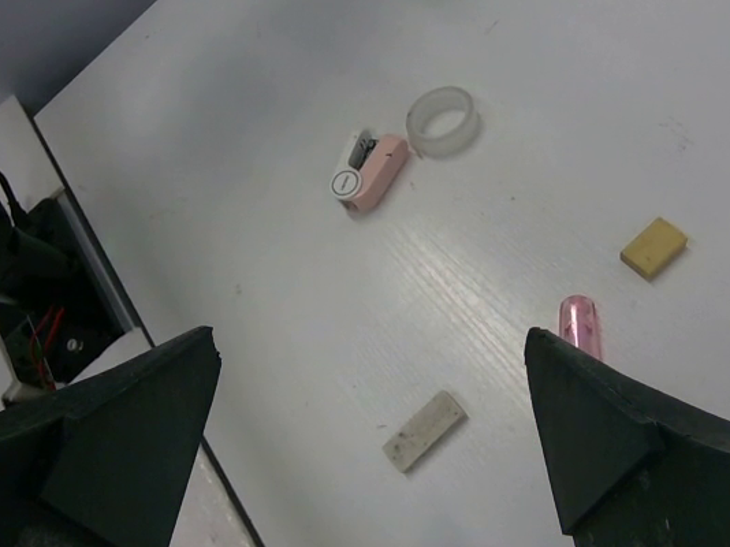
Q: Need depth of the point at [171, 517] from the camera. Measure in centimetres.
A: Close to 12.2 cm.
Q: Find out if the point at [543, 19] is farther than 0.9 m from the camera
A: no
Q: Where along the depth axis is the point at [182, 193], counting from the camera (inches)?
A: It's 19.6 in away.
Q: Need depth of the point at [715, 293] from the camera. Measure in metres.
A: I'd say 0.299 m.
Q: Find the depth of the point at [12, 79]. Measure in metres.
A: It's 0.645 m away.
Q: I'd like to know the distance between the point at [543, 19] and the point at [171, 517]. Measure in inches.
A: roughly 16.9 in
